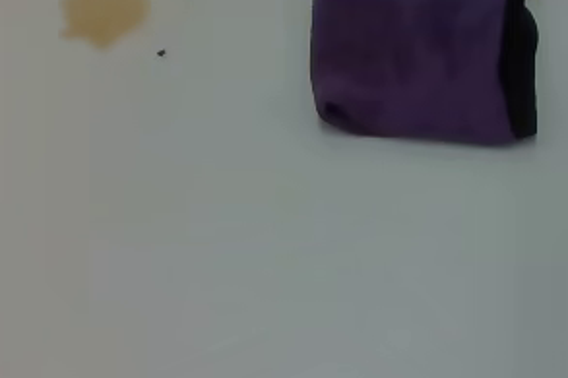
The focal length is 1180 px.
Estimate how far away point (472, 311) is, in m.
0.523
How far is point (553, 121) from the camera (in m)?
0.575
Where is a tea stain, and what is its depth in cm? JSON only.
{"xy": [105, 6], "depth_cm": 60.4}
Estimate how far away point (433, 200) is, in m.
0.551
